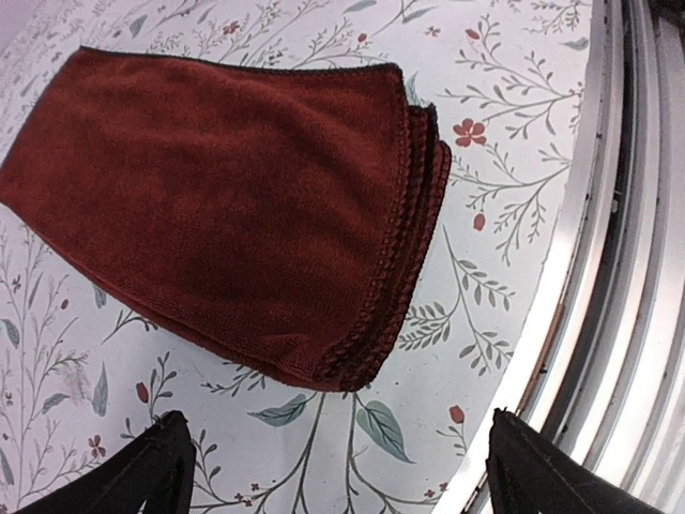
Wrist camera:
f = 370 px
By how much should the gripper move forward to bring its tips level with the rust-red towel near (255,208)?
0.094 metres
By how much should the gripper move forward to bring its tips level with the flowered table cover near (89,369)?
0.062 metres
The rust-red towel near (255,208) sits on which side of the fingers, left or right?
left
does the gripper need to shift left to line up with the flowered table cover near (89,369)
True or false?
true
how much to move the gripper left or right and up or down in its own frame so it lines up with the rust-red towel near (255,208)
left by 0.040 metres, up by 0.035 metres
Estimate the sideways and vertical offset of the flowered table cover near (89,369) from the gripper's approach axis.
left by 0.147 metres, down by 0.049 metres
